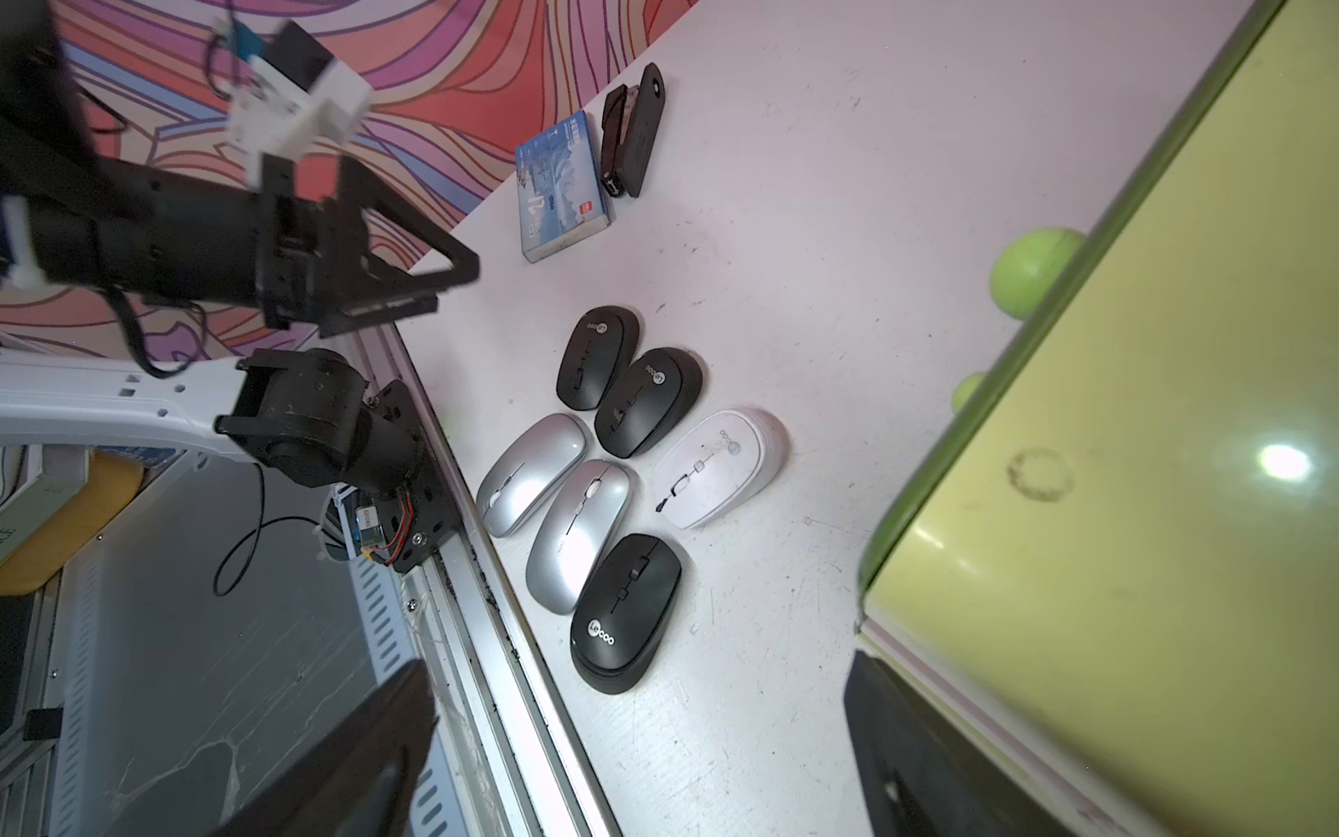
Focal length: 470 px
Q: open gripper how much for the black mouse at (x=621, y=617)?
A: 6.2 cm.
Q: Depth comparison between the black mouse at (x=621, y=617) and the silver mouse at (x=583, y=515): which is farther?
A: The silver mouse.
